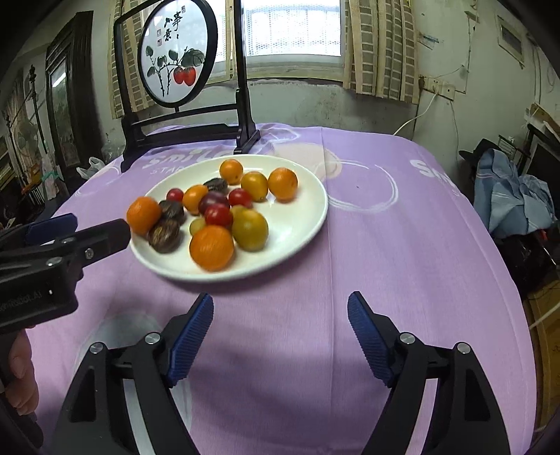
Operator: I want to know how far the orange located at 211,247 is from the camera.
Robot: about 188 millimetres
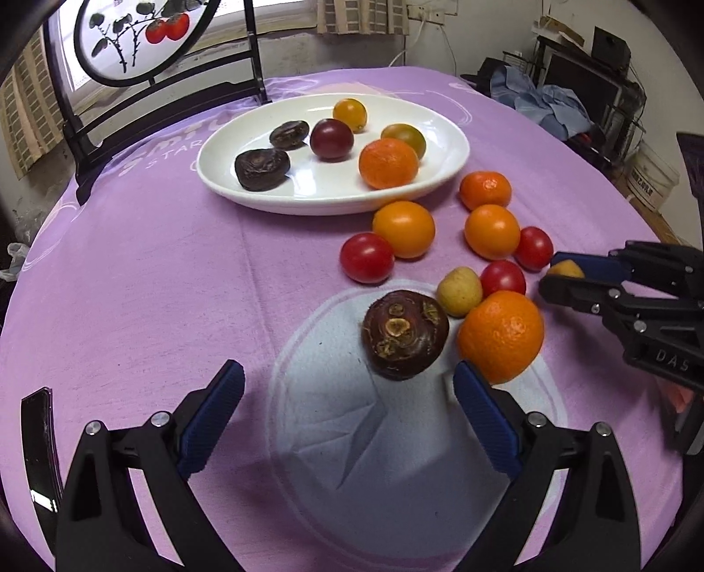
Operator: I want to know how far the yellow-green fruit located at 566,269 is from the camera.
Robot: about 122 millimetres
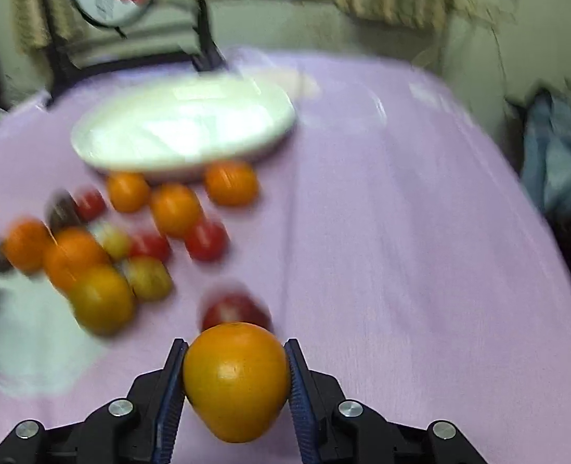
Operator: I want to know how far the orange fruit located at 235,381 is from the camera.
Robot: about 86 millimetres
